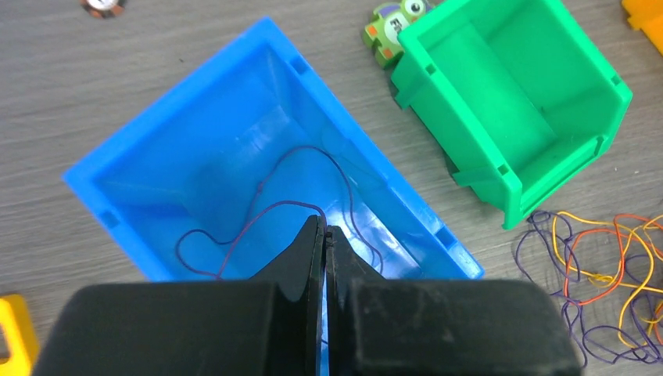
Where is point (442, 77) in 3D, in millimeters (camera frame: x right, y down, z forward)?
(79, -79, 241)

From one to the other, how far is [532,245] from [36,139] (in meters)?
0.463

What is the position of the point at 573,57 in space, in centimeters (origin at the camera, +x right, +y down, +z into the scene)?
(18.9, -10.2, 26.1)

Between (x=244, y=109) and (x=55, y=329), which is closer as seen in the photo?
(x=55, y=329)

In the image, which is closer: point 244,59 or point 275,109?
point 244,59

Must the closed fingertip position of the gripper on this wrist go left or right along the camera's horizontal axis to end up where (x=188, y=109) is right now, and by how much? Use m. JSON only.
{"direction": "left", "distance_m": 0.084}

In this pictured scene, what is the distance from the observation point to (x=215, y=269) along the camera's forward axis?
0.831ft

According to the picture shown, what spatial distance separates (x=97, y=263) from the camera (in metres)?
0.292

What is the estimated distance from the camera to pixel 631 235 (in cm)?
32.6

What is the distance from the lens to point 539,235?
12.62 inches

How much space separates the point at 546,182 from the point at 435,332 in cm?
30.0

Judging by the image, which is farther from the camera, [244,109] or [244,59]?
[244,109]

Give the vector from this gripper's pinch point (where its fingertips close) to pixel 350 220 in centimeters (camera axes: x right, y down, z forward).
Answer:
(2.0, 1.0, 15.6)

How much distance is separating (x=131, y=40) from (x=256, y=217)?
200 millimetres

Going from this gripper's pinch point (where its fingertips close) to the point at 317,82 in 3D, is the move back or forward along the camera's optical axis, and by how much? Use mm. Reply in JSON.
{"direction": "forward", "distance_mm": 54}

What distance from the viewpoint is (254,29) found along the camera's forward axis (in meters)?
0.201

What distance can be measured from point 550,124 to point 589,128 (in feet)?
0.125

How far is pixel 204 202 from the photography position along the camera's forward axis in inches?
11.69

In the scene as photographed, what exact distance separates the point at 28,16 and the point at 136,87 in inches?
4.52

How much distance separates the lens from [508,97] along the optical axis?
32.4 centimetres

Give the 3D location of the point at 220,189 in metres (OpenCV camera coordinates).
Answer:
(-0.099, 0.000, 0.299)

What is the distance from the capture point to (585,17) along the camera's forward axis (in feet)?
1.112

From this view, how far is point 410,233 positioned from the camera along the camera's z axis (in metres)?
0.242

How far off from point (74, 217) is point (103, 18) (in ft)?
0.599

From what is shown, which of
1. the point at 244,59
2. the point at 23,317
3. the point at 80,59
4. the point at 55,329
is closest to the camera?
the point at 55,329

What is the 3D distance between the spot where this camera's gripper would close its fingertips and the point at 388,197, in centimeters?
8.3

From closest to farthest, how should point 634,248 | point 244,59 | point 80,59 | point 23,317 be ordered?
point 244,59, point 23,317, point 80,59, point 634,248
